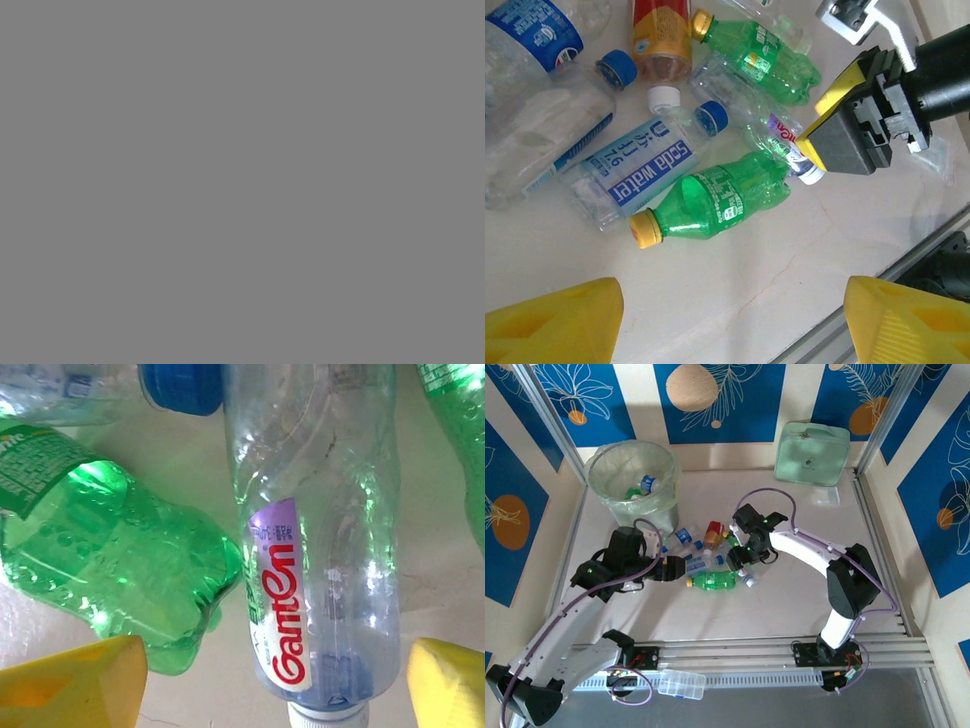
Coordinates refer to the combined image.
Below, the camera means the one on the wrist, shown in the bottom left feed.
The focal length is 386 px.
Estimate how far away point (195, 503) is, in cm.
17.4
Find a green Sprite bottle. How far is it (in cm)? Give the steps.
Location: (99, 548)
Endpoints: (42, 601), (119, 466)
Apparent size = sqrt((119 - 42)^2 + (601 - 466)^2) = 155 px
Physical size ≈ 5.7 cm
Depth = focal length * physical size / apparent size = 386 * 5.7 / 155 = 14.2 cm
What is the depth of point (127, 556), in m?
0.131
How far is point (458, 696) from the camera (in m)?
0.071
